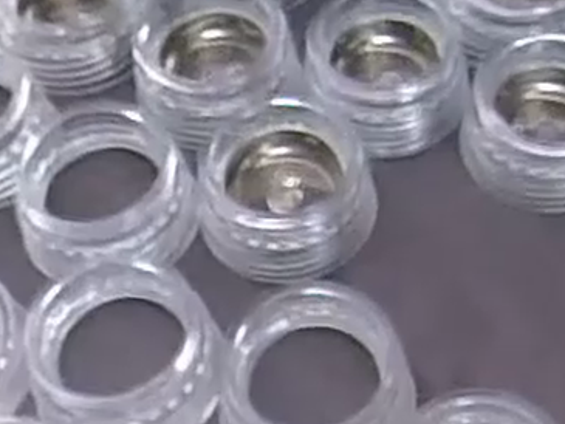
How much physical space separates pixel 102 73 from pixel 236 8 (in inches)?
2.32

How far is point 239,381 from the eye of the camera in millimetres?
400

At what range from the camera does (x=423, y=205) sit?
17.69 inches

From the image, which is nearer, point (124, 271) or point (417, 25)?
point (124, 271)

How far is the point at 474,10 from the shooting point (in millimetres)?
472

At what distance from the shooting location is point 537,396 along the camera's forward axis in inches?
15.82

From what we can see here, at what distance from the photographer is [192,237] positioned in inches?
17.60

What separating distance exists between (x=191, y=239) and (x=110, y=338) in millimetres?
49

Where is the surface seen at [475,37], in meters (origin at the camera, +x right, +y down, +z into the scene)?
(0.075, -0.068, 0.464)

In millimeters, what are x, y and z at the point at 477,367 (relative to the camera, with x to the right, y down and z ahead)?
(67, 54, 411)

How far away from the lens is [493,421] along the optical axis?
1.243 feet

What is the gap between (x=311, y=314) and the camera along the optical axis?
0.408 metres

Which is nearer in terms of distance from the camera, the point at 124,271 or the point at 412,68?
the point at 124,271

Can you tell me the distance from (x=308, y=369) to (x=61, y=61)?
0.164m

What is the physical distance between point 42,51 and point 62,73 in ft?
0.038

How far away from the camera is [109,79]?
0.483 meters

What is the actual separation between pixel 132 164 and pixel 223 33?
6.4 centimetres

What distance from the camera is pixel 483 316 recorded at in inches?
16.57

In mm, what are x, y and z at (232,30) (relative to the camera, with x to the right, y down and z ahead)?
(-20, -73, 483)

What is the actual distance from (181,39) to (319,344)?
0.143m
